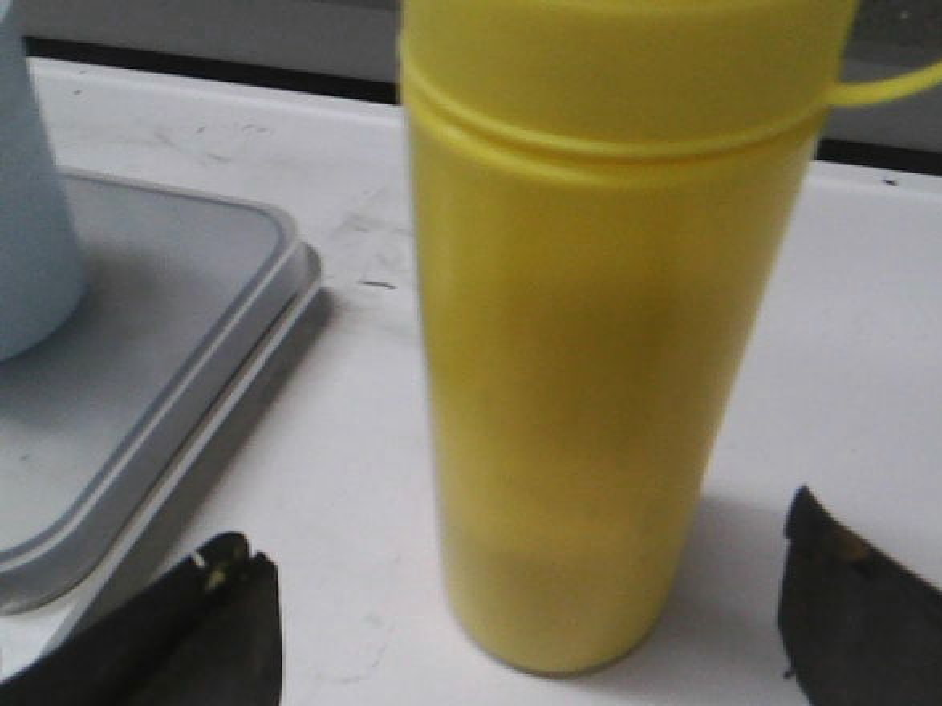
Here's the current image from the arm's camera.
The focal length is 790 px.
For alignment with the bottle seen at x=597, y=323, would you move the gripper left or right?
right
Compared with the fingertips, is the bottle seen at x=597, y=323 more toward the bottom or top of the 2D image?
top
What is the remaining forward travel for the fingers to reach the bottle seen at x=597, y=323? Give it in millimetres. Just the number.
15
